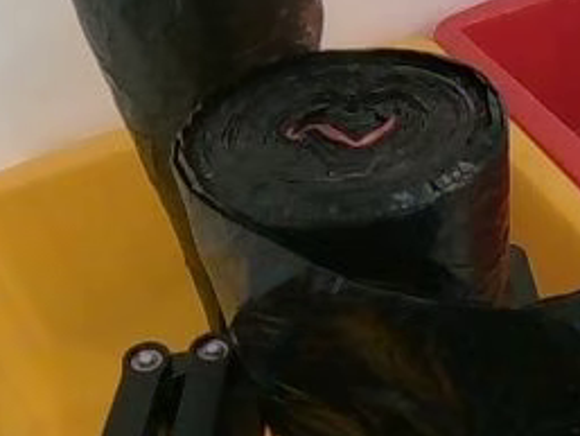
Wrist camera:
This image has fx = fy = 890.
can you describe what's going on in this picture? a roll of thin black plastic stands in front of a yellow bin, with its loose end trailing off to the right. another dark roll-like object is behind it, and part of a red bin shows at the top right. dark gripper parts with round metal fasteners are visible at the bottom left.
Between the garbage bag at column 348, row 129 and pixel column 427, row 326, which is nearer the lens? Pixel column 427, row 326 is closer.
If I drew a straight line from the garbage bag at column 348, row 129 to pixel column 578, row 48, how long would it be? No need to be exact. Estimated: 0.26 m.
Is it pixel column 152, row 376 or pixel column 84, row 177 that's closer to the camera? Pretty sure it's pixel column 152, row 376.
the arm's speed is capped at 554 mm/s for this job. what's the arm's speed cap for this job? 554 mm/s
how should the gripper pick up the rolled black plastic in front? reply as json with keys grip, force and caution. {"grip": "close the jaws around the sides of the roll", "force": "gentle but firm", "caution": "keep the loose sheet from snagging or unrolling"}
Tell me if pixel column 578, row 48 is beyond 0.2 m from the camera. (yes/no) yes
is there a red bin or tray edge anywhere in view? yes, part of a red one shows in the top right corner.
